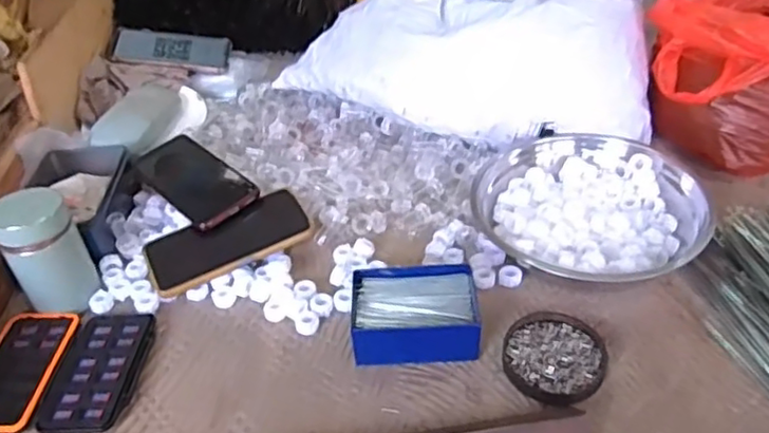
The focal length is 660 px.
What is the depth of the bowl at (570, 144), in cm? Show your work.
Edge pixels: (471, 209), (712, 209)
Physical size parallel to the image plane ≈ 24.2 cm
Size in the image = 712 - 471 = 241 px
Distance = focal length · physical size / size in the image = 660 · 24.2 / 241 = 66.3 cm
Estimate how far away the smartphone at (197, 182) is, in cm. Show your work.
Edge pixels: (156, 147), (234, 214)
Physical size parallel to the image plane ≈ 11.5 cm
Size in the image = √((234 - 156)² + (214 - 147)²) = 103 px
Distance = focal length · physical size / size in the image = 660 · 11.5 / 103 = 73.7 cm
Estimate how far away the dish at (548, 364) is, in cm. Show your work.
Edge pixels: (502, 358), (608, 358)
Physical size parallel to the image plane ≈ 9.2 cm
Size in the image = 608 - 502 = 106 px
Distance = focal length · physical size / size in the image = 660 · 9.2 / 106 = 57.3 cm
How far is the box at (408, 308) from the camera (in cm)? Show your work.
Edge pixels: (350, 314), (479, 314)
Physical size parallel to the image plane ≈ 11.6 cm
Size in the image = 479 - 350 = 129 px
Distance = focal length · physical size / size in the image = 660 · 11.6 / 129 = 59.3 cm
